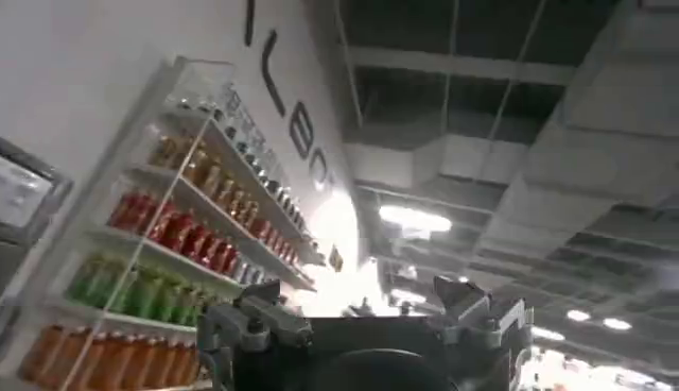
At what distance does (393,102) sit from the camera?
508.3 centimetres

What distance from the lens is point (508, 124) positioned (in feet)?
14.34

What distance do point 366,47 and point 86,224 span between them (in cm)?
294.3

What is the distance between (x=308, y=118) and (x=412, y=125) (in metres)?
1.74

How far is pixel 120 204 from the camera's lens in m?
1.62

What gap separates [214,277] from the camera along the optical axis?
2.07 meters

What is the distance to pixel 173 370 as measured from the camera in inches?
73.57

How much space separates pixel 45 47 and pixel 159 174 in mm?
592

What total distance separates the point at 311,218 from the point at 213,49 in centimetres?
265.7

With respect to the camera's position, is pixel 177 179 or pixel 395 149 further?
pixel 395 149

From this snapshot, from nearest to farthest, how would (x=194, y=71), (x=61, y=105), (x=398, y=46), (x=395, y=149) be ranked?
(x=61, y=105), (x=194, y=71), (x=398, y=46), (x=395, y=149)

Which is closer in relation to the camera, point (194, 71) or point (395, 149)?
point (194, 71)

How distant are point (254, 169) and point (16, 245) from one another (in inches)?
64.00

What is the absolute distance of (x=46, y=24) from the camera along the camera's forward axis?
1262 mm

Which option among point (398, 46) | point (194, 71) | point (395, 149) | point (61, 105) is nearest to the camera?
point (61, 105)

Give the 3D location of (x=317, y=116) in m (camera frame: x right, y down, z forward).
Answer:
(-0.292, -0.971, 3.979)

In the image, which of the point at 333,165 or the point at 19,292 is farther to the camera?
the point at 333,165

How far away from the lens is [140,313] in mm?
1591

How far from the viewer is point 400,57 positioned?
3463mm

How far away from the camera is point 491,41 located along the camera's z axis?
312.9 centimetres

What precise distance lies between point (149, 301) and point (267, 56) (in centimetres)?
196.8

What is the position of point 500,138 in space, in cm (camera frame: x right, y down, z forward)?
(194.1, -78.8, 433.7)

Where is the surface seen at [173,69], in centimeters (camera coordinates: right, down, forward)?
(-85.9, -66.8, 176.0)
